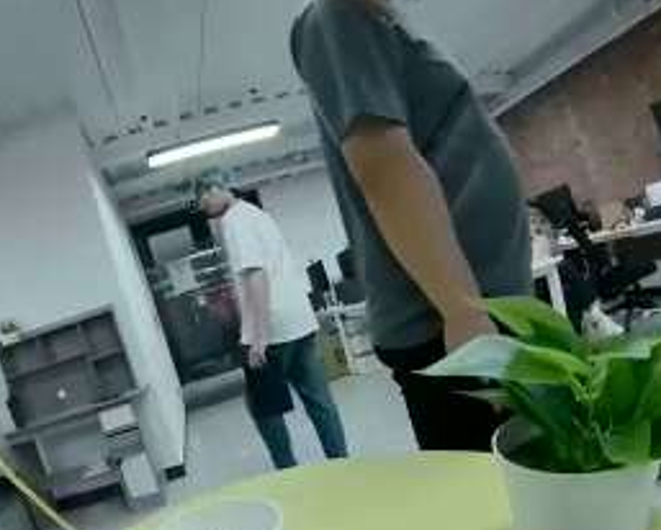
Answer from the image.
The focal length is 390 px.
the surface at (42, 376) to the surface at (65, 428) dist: 46.8 cm
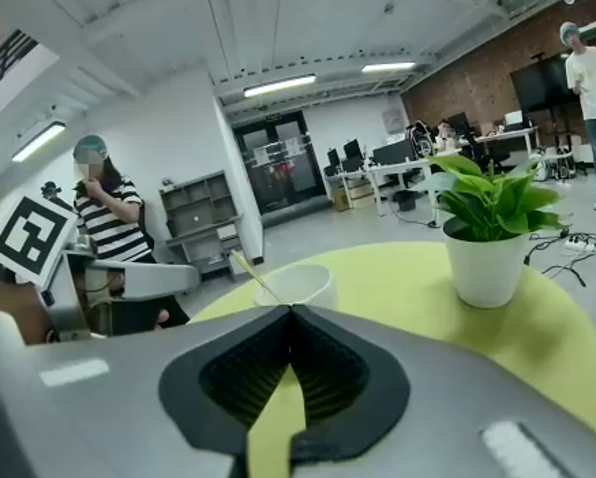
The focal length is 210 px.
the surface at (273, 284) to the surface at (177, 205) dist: 251.3 cm
